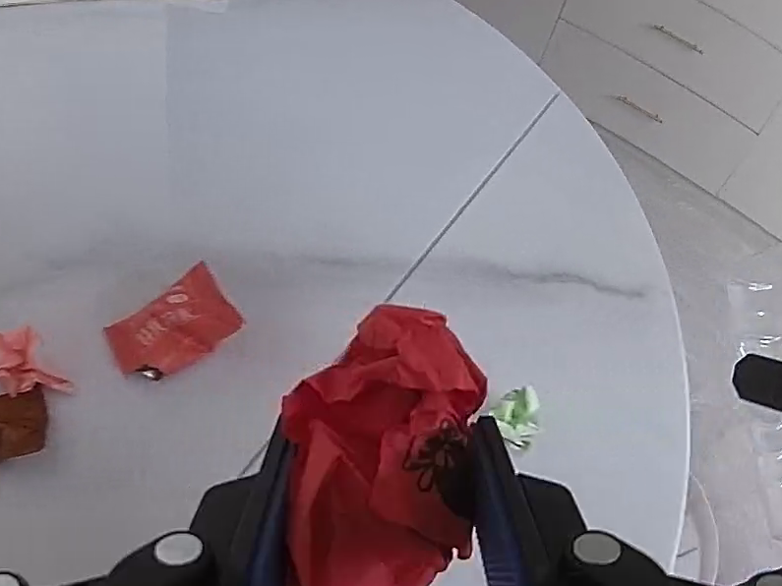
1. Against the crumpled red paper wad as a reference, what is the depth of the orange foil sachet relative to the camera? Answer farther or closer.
Farther
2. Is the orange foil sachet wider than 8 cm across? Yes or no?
No
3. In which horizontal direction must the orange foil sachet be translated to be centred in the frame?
Right
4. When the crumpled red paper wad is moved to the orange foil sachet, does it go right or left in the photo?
Left
